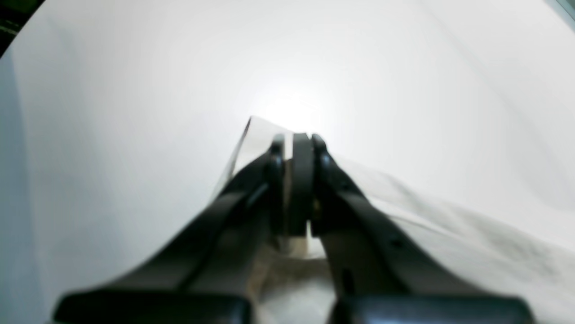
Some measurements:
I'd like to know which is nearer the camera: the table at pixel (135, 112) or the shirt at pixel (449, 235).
The table, it seems.
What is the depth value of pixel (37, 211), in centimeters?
Around 15.5 cm.
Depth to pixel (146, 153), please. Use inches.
7.2 in or so.
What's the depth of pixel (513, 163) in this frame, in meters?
It's 0.261 m away.
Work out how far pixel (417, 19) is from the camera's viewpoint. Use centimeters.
29.5 cm from the camera.
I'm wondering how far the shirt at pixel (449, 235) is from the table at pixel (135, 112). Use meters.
About 0.284 m.
